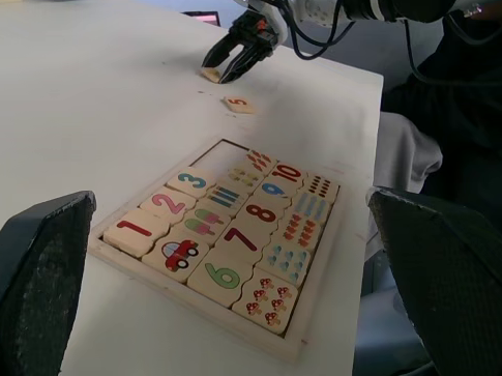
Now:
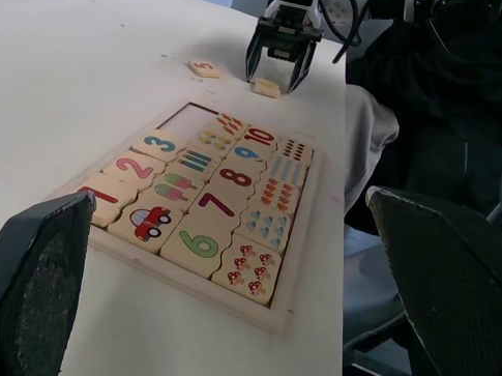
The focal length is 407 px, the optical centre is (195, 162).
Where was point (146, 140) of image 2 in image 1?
[180, 177]
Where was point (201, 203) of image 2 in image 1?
[226, 237]
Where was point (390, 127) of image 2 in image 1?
[433, 156]
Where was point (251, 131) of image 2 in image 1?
[278, 167]
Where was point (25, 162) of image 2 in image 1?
hidden
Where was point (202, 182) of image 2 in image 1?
[229, 218]
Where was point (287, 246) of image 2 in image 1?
[305, 280]
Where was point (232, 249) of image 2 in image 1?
[252, 281]
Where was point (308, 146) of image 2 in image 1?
[335, 182]
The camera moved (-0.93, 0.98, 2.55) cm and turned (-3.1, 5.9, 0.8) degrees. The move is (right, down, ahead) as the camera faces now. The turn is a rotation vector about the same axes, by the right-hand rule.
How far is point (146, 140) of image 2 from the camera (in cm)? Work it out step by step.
Match in image 1: (180, 177)
Lens distortion: small
Corrected for the turn = (180, 177) rotated by (3.1, -5.9, -0.8) degrees = (138, 155)
Shift in y = 155 - 140 = 15 px
Pixels from centre = 155 - 162 = -7 px
Depth = (focal length × move down - pixels from centre × move ahead) / shift = (407 × 0.98 - (-7) × 2.55) / 15 = (398.86 - (-17.85)) / 15 = 416.71 / 15 = 27.8 cm
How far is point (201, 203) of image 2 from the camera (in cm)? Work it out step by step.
Match in image 1: (226, 237)
Lens distortion: small
Corrected for the turn = (226, 237) rotated by (3.1, -5.9, -0.8) degrees = (185, 214)
Shift in x = 185 - 201 = -16 px
Pixels from centre = 185 - 195 = -10 px
Depth = (focal length × move right - pixels from centre × move ahead) / shift = (407 × (-0.93) - (-10) × 2.55) / (-16) = (-378.51 - (-25.5)) / (-16) = -353.01 / (-16) = 22.1 cm
